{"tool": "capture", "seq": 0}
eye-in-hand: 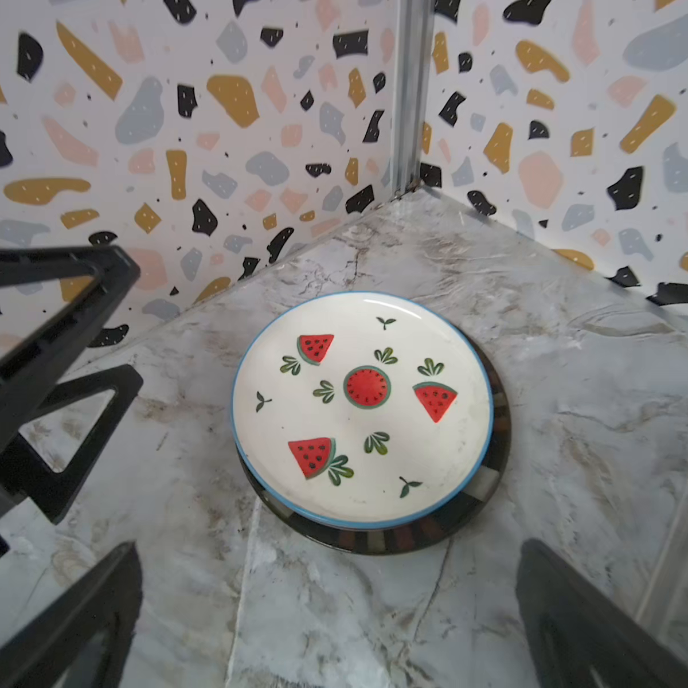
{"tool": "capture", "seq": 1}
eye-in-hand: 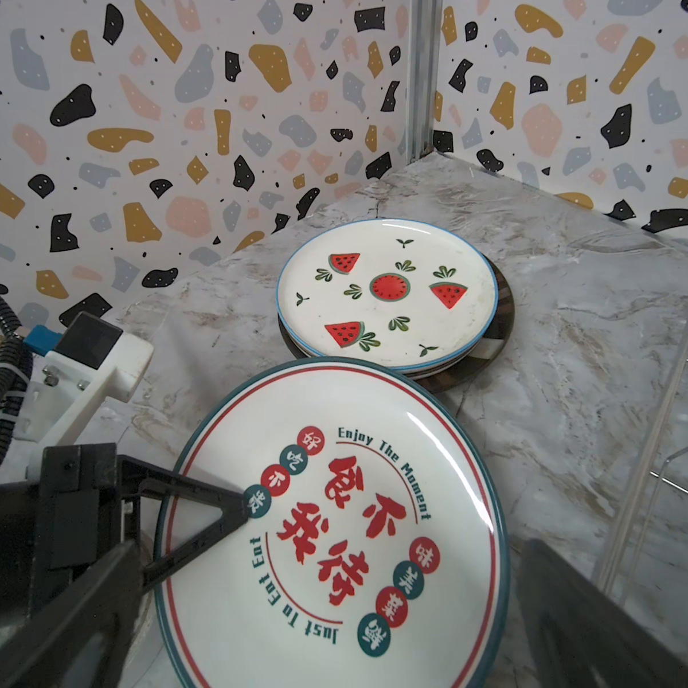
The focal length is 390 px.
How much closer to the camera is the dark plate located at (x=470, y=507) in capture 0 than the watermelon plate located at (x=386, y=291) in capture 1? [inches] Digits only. 4.5
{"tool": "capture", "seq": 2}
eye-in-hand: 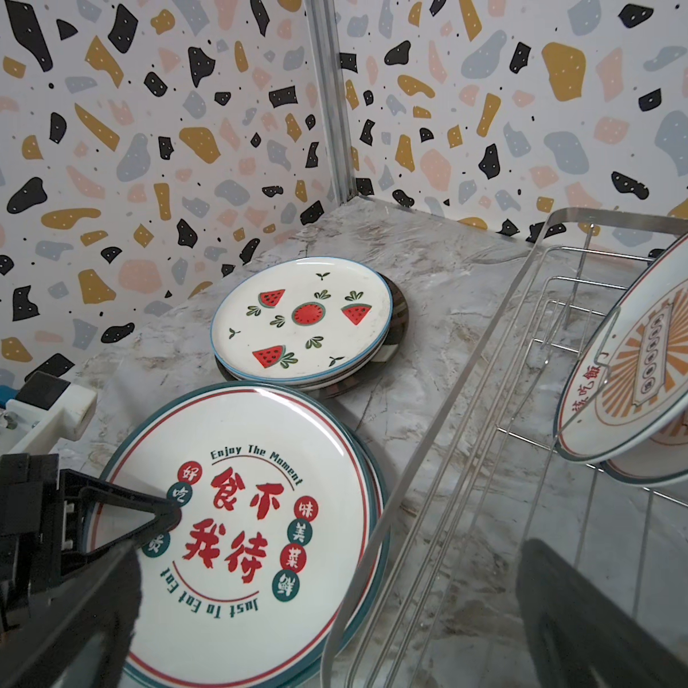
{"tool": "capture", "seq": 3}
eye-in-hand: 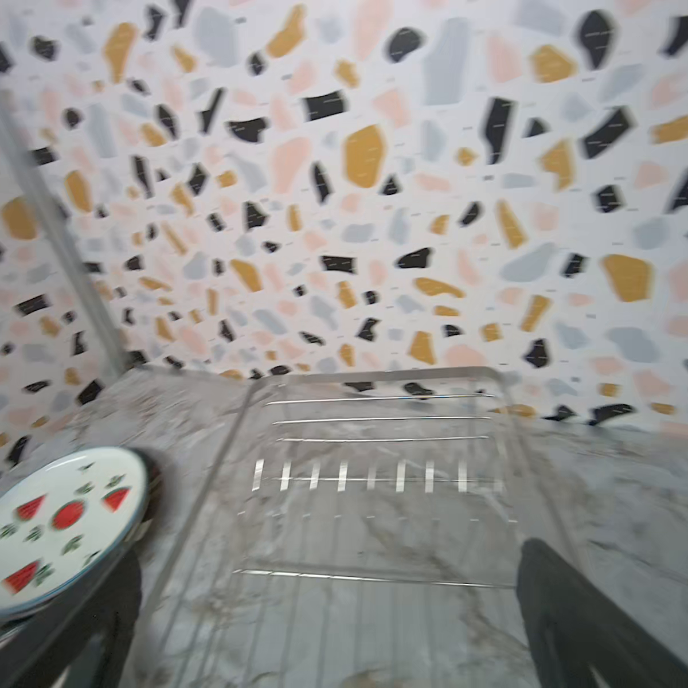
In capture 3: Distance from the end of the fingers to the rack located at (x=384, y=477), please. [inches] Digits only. 16.2
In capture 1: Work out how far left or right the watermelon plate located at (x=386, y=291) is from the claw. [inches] 2.3 right
